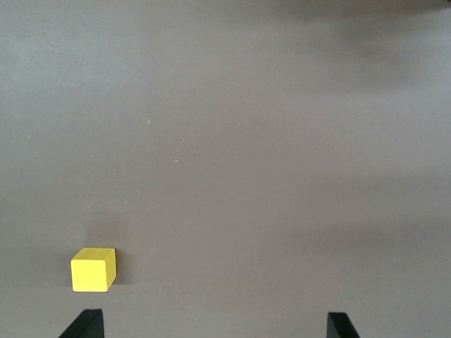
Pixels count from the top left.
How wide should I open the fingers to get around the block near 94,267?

6.1 cm

